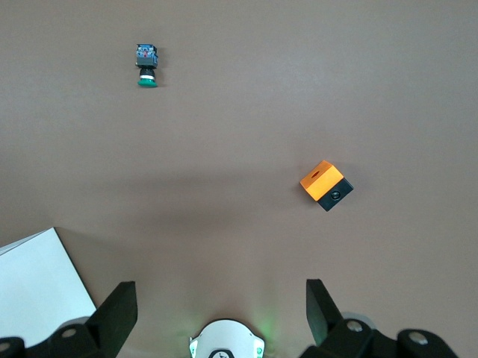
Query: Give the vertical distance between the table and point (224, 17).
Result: Approximately 0.0 inches
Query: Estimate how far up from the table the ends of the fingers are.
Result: Approximately 19.2 inches
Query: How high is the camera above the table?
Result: Approximately 24.9 inches
